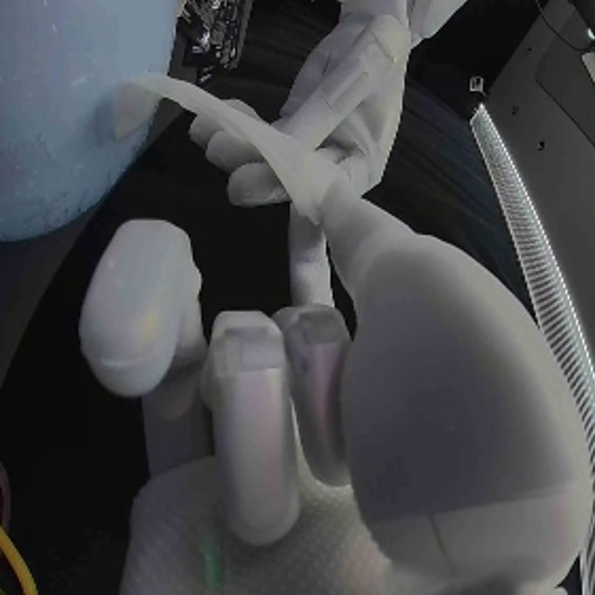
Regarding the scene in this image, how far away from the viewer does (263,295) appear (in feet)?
2.418

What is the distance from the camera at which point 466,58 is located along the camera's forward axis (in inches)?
82.84

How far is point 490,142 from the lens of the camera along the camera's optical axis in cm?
210.1

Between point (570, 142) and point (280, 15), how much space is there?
217.3 centimetres

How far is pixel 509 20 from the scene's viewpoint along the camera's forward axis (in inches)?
65.67

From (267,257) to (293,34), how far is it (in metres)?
1.444

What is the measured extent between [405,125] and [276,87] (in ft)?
2.956

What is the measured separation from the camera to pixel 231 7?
17.41 inches

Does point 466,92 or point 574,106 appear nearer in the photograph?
point 574,106

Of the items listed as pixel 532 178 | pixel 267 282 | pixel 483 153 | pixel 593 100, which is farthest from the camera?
pixel 483 153

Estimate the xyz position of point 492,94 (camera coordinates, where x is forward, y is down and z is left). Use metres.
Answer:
(2.211, -1.757, -1.972)

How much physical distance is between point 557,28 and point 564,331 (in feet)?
6.640

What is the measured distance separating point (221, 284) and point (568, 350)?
64.66 inches

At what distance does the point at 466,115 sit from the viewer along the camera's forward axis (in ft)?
8.204

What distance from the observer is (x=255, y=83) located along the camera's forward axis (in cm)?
111.8

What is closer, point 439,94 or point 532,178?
point 532,178

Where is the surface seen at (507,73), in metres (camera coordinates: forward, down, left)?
(1.987, -1.868, -2.028)

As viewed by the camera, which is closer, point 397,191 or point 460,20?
point 397,191

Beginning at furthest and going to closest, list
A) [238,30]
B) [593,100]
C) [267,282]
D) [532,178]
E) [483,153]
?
[483,153] > [532,178] > [593,100] > [267,282] > [238,30]

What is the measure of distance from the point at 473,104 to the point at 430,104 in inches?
33.25

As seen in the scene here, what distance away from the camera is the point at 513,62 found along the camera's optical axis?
1.891 meters

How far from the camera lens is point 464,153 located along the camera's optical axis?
1.904m

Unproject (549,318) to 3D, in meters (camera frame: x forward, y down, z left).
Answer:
(1.183, 0.113, -1.406)
